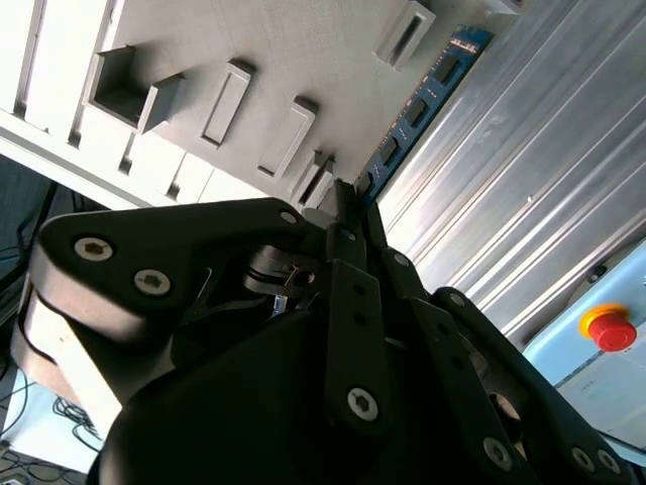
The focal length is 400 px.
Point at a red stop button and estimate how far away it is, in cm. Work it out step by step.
Position in the image: (606, 327)
Edges: (598, 305), (615, 352)
Size in pixels = sqrt((615 - 598)**2 + (352 - 305)**2) = 50 px
True size ~ 3.7 cm
Depth = focal length * true size / size in pixels = 400 * 3.7 / 50 = 29.6 cm
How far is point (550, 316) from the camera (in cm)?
35.7
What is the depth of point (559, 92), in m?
0.263
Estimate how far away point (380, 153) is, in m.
0.155
